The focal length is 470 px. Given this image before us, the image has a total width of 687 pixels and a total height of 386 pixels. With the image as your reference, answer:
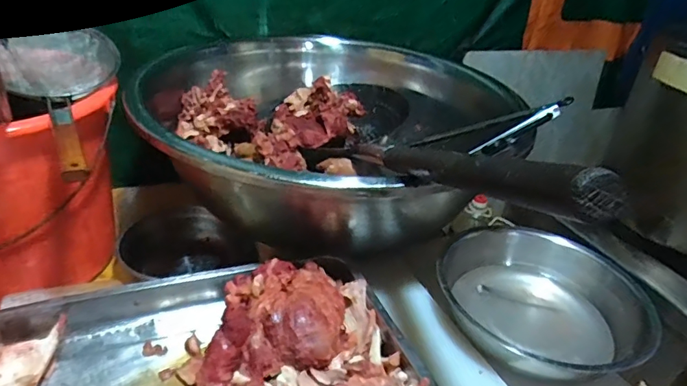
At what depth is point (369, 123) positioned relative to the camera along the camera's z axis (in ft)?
3.606

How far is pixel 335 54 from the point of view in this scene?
3.113ft

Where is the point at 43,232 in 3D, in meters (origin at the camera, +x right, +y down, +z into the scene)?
(-0.448, 0.059, 0.703)

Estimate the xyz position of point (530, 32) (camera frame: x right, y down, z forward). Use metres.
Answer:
(0.699, -0.600, 1.763)

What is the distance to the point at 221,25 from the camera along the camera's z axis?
107.7cm

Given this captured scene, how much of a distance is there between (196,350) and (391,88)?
0.684 meters

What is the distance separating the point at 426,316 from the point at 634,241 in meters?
0.978

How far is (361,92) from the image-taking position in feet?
3.630

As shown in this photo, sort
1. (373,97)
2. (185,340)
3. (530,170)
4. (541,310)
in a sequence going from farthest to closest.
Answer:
(373,97), (541,310), (185,340), (530,170)

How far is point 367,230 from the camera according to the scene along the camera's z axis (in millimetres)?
712

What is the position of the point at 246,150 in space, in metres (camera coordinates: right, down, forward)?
(-0.179, -0.079, 0.873)

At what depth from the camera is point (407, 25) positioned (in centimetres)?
134.8

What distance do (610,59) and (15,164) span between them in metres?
2.035

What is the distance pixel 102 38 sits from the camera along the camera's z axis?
31.66 inches

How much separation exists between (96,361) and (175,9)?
764 millimetres

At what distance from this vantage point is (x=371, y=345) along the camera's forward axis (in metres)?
0.555

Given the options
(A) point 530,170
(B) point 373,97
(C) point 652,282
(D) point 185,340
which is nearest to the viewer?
(A) point 530,170

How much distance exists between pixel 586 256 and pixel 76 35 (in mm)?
902

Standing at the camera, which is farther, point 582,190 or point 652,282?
point 652,282

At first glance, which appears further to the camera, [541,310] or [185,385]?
[541,310]

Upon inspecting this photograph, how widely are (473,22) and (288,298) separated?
1309 mm

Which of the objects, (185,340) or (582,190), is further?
(185,340)

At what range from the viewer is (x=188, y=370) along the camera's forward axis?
542 mm
